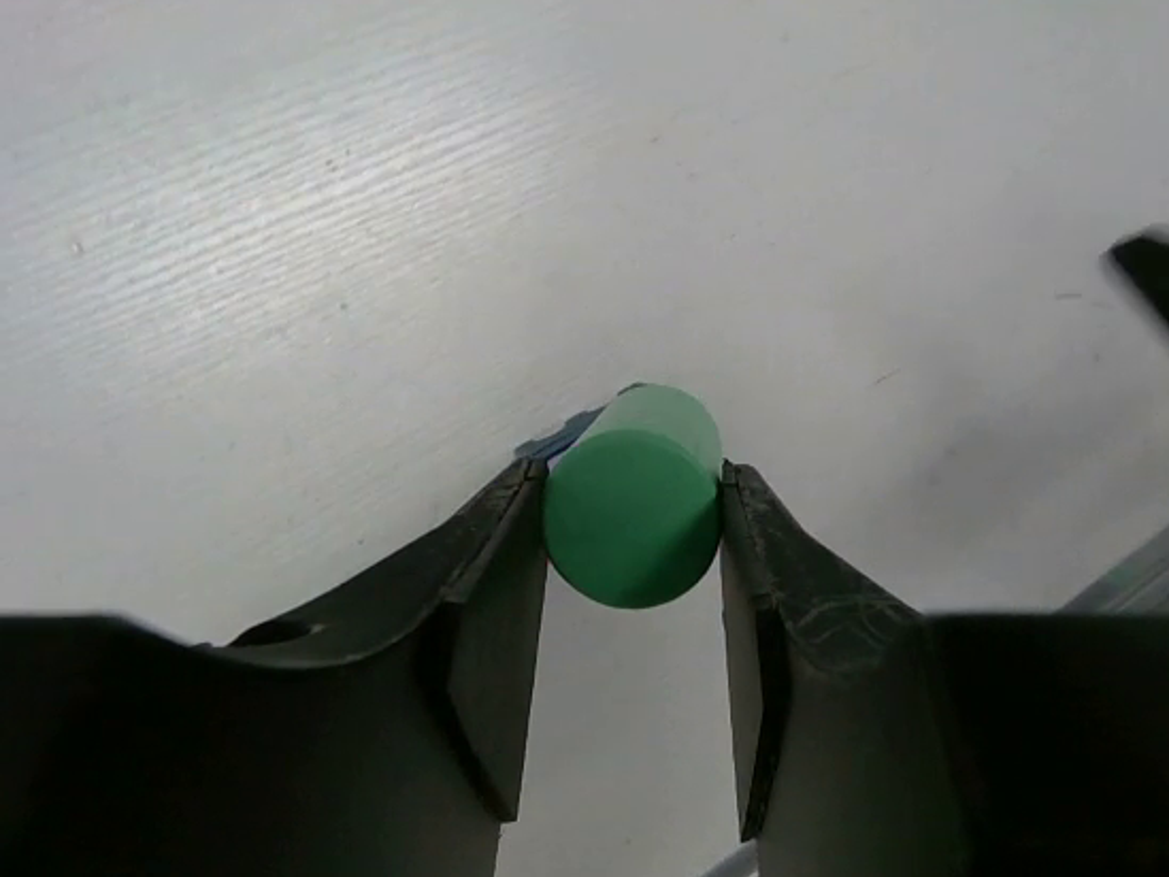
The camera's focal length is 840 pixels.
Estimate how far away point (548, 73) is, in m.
0.334
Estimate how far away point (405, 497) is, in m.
0.325
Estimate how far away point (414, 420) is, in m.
0.325
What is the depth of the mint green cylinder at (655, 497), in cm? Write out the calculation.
True size ~ 2.7 cm
Edge pixels: (546, 494), (716, 499)
Apparent size = sqrt((716 - 546)**2 + (499 - 494)**2) = 170 px
Distance = focal length * true size / apparent size = 840 * 2.7 / 170 = 13.3 cm
